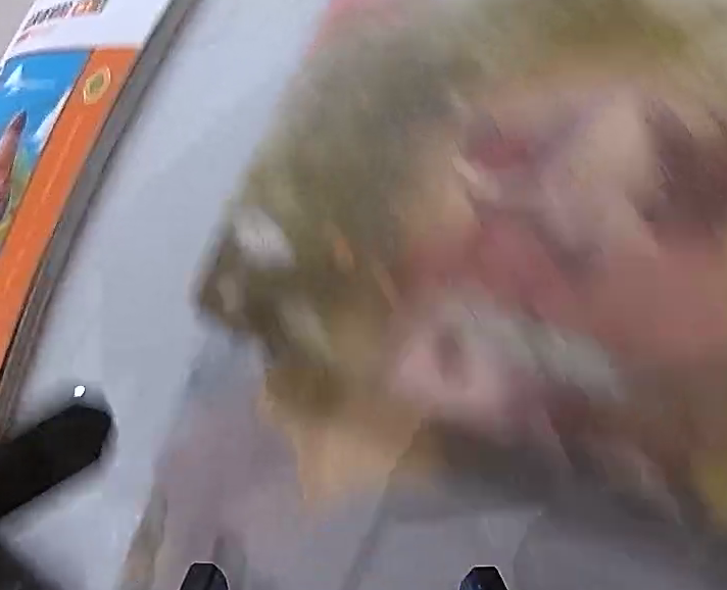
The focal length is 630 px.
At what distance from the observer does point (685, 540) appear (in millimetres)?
118

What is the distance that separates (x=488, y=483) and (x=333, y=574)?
5.0 cm

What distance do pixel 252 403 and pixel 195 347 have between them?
0.115 feet

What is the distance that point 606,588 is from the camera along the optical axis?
123 mm

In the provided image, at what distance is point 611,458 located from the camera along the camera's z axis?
13.2cm

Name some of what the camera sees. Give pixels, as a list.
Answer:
- blurry green cover (618, 231)

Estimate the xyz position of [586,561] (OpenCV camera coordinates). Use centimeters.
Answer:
(5.2, 5.8, 12.7)

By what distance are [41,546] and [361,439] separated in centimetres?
16.5

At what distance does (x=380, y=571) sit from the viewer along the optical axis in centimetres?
15.2

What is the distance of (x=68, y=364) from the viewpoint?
0.821ft

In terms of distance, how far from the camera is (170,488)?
198 mm

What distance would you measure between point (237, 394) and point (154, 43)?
19.3cm

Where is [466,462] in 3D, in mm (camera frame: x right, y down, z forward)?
(26, 41, 151)

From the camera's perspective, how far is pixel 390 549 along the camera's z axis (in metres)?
0.15

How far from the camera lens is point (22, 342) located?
0.27 meters
